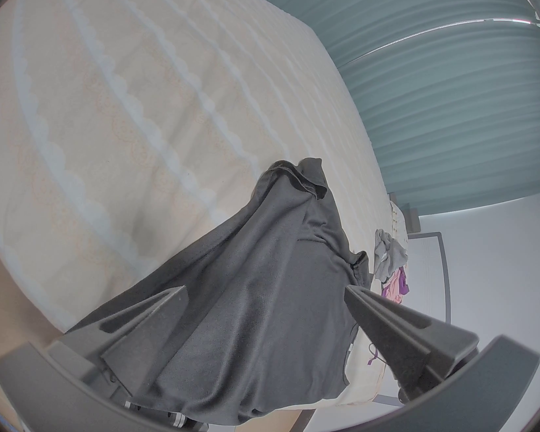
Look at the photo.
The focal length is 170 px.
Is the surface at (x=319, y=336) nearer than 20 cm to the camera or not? no
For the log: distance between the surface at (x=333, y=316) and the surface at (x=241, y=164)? 32.6 cm
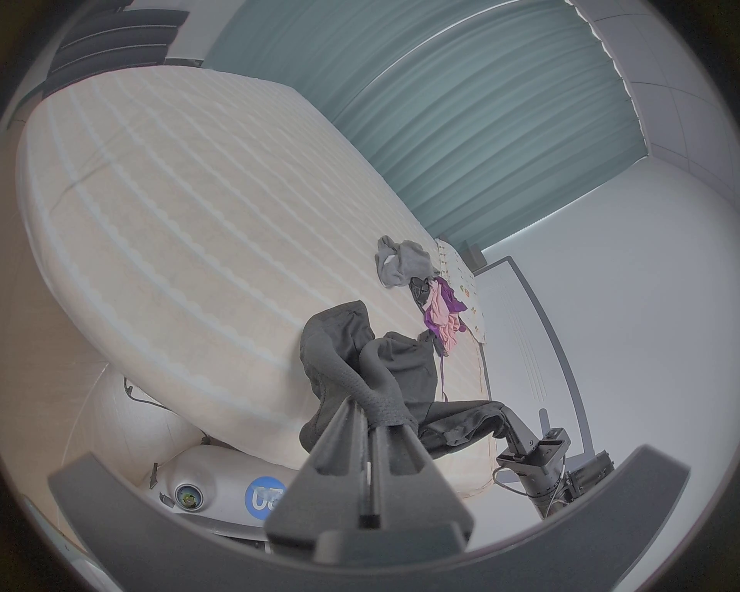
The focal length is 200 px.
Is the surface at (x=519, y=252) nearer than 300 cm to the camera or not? yes
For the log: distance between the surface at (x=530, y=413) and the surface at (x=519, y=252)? 123.5 cm
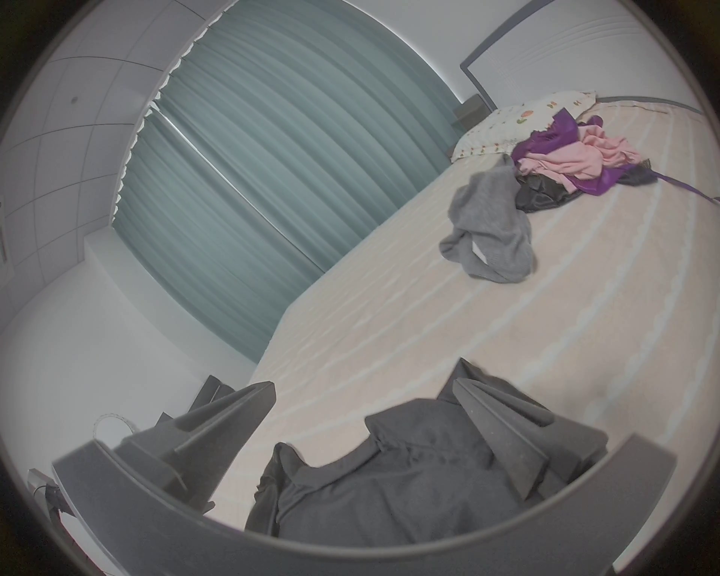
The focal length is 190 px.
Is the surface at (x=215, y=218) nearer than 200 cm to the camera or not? yes
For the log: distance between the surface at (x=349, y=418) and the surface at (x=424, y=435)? 15.5 cm
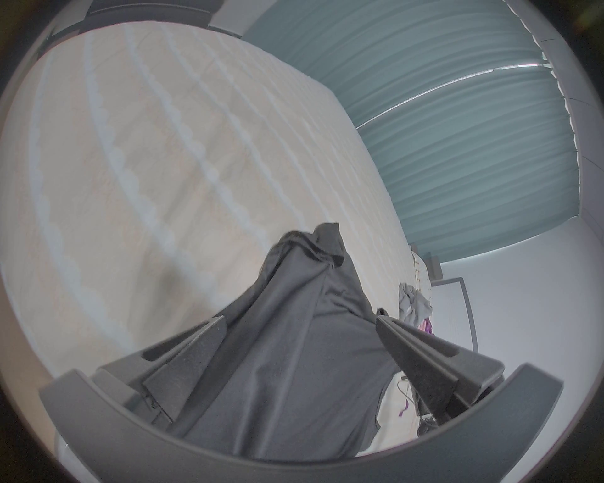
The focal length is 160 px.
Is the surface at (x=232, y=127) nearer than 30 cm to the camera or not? yes
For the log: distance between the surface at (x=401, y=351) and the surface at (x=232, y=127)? 27.8 cm
